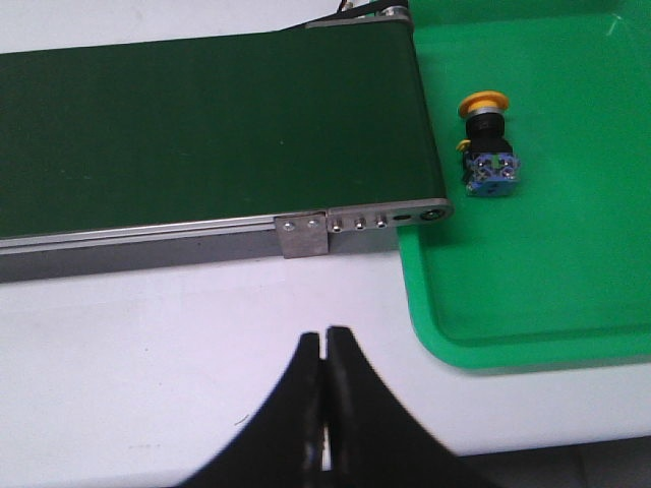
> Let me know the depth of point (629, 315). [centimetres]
It's roughly 34.9 cm from the lens.
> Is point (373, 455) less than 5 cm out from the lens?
no
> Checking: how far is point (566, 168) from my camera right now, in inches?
It's about 15.7 in away.
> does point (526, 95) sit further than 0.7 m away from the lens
no
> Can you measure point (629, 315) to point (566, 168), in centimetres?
Straight line: 12.1 cm.
